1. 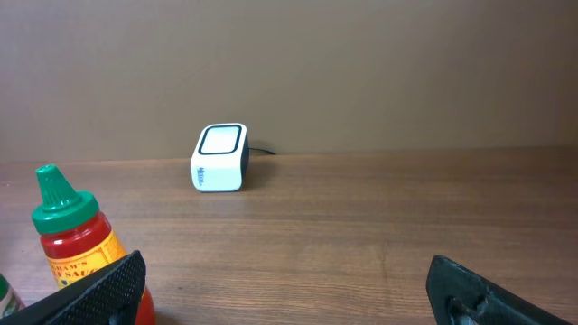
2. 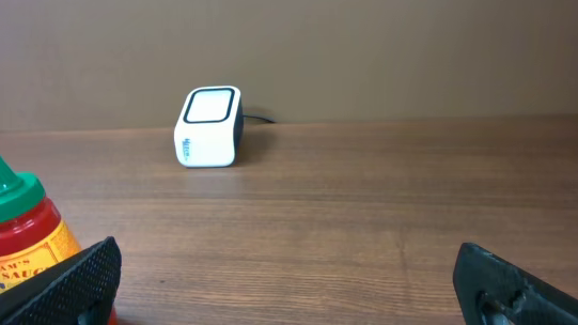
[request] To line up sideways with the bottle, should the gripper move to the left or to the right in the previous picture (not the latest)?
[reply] Left
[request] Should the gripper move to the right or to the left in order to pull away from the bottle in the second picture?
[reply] Right
